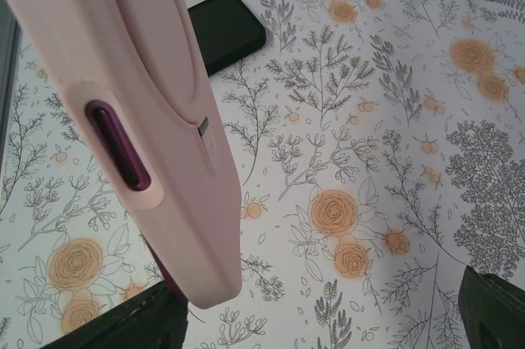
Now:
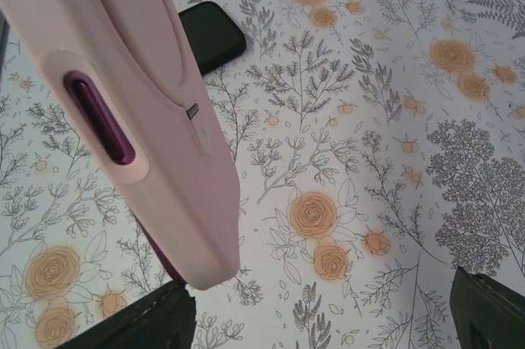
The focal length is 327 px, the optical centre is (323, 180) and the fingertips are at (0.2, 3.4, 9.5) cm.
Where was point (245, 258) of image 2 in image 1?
[267, 254]
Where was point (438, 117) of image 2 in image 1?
[458, 118]
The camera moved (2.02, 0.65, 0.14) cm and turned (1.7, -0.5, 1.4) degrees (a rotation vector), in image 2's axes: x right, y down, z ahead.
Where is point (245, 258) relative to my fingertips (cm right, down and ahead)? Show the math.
In image 1: (267, 254)
Lens distortion: small
With the camera's turn undone = (267, 254) rotated by (-1.7, 0.5, -1.4) degrees = (271, 265)
Shift in x = 271 - 245 = 26 px
Pixels from centre = 271 - 323 = -52 px
Depth = (focal length · move right - pixels from centre · move ahead) / shift = (327 · 2.02 - (-52) · 0.14) / 26 = (660.54 - (-7.28)) / 26 = 667.82 / 26 = 25.7 cm
Right of the camera = (x - centre x) · depth / focal length = (245 - 323) · 25.7 / 327 = -6.1 cm
Down from the camera = (y - centre y) · depth / focal length = (258 - 180) · 25.7 / 327 = 6.1 cm
Offset = (right, down, depth) - fingertips = (-6.1, 6.1, 25.7) - (0.2, 3.4, 9.5) = (-6.3, 2.7, 16.2) cm
If I closed now, would that point be between the fingertips? no
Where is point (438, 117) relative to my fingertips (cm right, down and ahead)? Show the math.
In image 1: (458, 118)
Lens distortion: small
With the camera's turn undone = (458, 118) rotated by (-1.7, 0.5, -1.4) degrees = (459, 124)
Shift in x = 459 - 438 = 21 px
Pixels from centre = 459 - 323 = 136 px
Depth = (focal length · move right - pixels from centre · move ahead) / shift = (327 · 2.02 - 136 · 0.14) / 21 = (660.54 - 19.04) / 21 = 641.5 / 21 = 30.5 cm
Right of the camera = (x - centre x) · depth / focal length = (438 - 323) · 30.5 / 327 = 10.7 cm
Down from the camera = (y - centre y) · depth / focal length = (117 - 180) · 30.5 / 327 = -5.9 cm
Offset = (right, down, depth) - fingertips = (10.7, -5.9, 30.5) - (0.2, 3.4, 9.5) = (10.5, -9.3, 21.0) cm
If I closed now, would that point be between the fingertips? no
